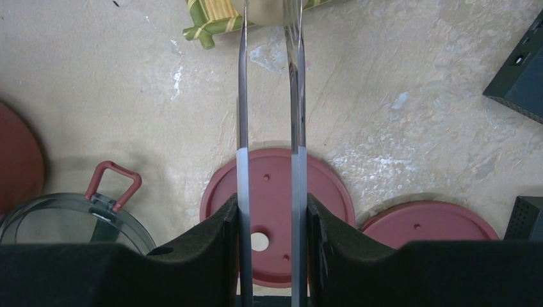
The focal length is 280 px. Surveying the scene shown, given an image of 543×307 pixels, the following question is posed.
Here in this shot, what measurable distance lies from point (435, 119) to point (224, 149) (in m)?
0.18

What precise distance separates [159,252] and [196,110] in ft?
0.61

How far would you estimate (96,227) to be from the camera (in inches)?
11.24

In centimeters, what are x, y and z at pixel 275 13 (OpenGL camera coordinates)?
(-0.1, 10.0, -19.0)

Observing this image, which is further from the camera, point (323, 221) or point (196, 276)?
point (323, 221)

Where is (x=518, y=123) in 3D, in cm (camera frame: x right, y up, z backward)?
(19.8, 2.8, -22.4)

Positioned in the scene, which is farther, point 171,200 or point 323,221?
point 171,200

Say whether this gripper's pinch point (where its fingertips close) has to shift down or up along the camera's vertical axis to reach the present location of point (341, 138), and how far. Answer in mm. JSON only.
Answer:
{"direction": "up", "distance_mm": 43}

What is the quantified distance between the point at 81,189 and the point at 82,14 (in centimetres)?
16.6

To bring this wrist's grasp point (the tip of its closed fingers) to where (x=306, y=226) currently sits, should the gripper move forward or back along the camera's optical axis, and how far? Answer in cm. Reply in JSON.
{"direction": "back", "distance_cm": 2.2}

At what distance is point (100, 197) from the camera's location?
0.760ft

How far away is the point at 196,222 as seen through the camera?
0.28 meters

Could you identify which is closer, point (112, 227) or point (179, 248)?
point (179, 248)

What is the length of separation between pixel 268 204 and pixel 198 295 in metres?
0.20

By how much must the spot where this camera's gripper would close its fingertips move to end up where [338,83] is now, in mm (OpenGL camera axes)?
(53, 87, -79)

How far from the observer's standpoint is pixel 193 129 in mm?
251

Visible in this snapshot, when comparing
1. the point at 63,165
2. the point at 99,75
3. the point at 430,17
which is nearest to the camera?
the point at 430,17

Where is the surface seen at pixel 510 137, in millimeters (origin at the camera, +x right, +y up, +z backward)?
(194, 17, -228)

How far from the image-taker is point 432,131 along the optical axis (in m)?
0.23

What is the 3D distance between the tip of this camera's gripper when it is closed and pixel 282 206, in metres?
0.12

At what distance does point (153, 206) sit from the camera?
280 mm

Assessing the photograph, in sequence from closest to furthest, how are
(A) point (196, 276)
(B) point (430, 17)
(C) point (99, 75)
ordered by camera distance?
(A) point (196, 276) → (B) point (430, 17) → (C) point (99, 75)

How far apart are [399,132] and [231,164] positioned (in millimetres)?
148

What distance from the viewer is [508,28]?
0.670 feet

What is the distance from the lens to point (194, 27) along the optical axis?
19.6cm

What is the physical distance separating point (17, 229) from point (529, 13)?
17.97 inches

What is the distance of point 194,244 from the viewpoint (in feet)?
0.27
